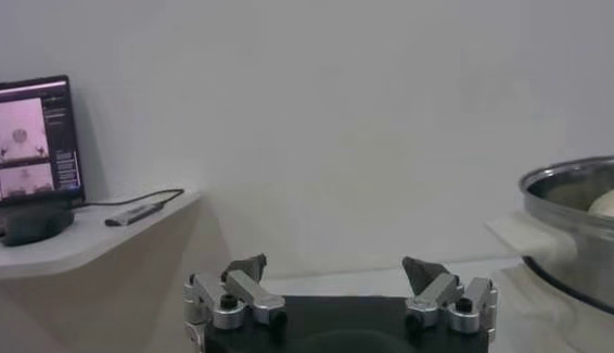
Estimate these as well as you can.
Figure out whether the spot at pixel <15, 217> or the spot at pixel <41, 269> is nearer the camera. spot at pixel <41, 269>
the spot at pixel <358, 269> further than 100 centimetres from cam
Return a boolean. false
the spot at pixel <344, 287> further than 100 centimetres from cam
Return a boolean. false
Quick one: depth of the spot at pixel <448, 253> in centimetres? 67.9
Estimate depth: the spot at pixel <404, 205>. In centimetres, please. 67.7
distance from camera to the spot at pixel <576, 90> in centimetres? 60.7
